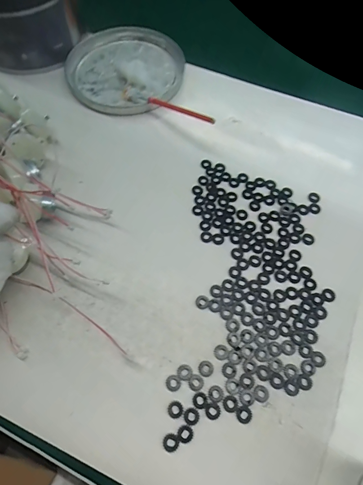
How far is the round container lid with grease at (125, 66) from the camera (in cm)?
36.0
